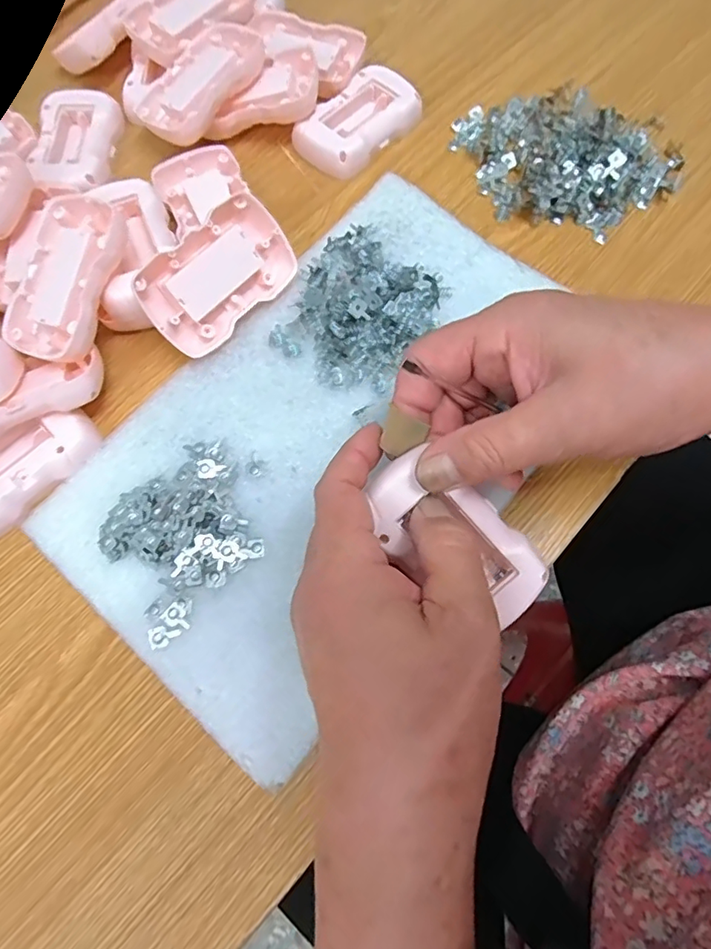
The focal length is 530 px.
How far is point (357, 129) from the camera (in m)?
0.353
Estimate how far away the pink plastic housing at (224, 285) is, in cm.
30.3
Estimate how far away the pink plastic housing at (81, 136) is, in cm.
35.9
